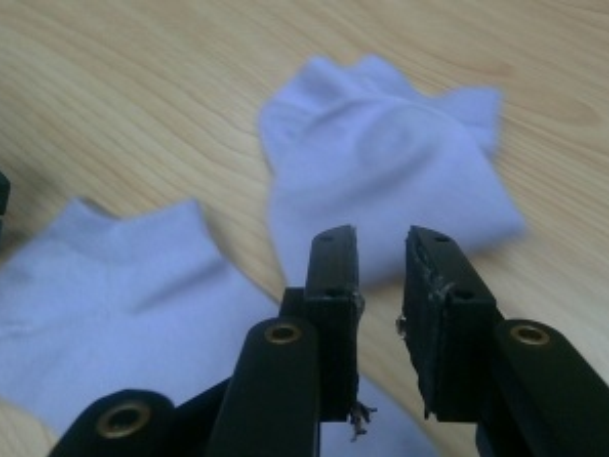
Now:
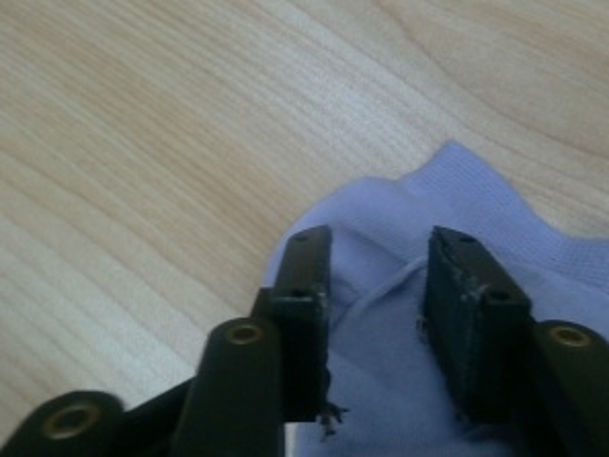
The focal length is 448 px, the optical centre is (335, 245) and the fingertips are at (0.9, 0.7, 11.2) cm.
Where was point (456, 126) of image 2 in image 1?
[375, 44]
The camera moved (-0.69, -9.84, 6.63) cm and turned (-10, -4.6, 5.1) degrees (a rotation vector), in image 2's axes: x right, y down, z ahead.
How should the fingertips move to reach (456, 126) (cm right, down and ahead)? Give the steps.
In image 1: (375, 44)
Lens distortion: small
With the camera's turn undone = (375, 44) rotated by (10, 4.6, -5.1) degrees = (394, -66)
Shift in y = -66 − 126 = -192 px
Pixels from centre = -66 − 245 = -311 px
Depth = (focal length × move down − pixels from centre × move ahead) / shift = (448 × (-9.84) − (-311) × 6.63) / (-192) = (-4408.32 − (-2061.93)) / (-192) = -2346.39 / (-192) = 12.2 cm
Right of the camera = (x − centre x) × depth / focal length = (456 − 335) × 12.2 / 448 = 3.3 cm
Down from the camera = (y − centre y) × depth / focal length = (126 − 245) × 12.2 / 448 = -3.2 cm
From the fingertips = (right, down, depth) − fingertips = (3.3, -3.2, 12.2) − (0.9, 0.7, 11.2) = (2.4, -3.9, 1.0) cm
Would the fingertips close on that exact spot? no
